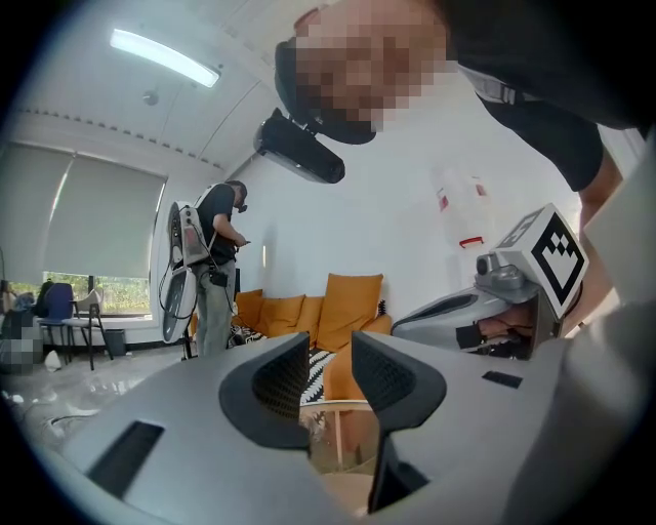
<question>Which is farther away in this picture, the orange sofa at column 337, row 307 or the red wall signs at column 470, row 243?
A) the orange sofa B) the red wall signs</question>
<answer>A</answer>
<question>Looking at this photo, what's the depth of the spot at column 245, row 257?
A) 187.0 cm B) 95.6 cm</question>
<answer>A</answer>
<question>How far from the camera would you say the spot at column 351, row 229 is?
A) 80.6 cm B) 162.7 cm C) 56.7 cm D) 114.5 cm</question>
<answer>D</answer>
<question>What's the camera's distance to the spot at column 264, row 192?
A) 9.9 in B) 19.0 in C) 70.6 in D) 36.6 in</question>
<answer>C</answer>
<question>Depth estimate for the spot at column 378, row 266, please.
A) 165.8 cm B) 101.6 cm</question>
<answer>B</answer>
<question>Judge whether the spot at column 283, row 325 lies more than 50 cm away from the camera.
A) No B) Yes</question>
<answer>B</answer>
